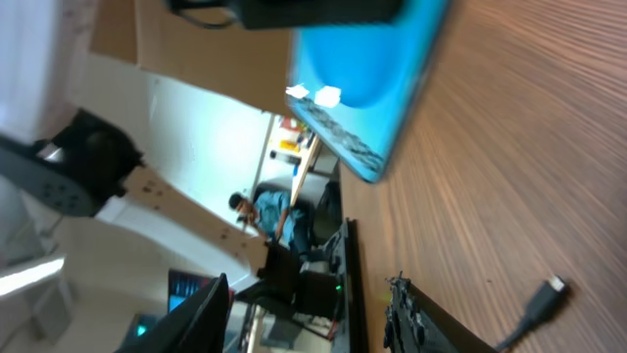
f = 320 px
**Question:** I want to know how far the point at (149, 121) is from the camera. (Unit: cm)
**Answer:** Its depth is about 284.8 cm.

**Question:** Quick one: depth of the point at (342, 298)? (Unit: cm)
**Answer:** Close to 45.1 cm.

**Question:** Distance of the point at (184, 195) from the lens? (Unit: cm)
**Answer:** Approximately 38.4 cm.

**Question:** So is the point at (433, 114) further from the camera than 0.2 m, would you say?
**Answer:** yes

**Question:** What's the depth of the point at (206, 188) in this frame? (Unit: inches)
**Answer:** It's about 121.0 in away.

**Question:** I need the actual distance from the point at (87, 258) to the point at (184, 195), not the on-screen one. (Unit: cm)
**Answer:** Around 391.1 cm, point to point.

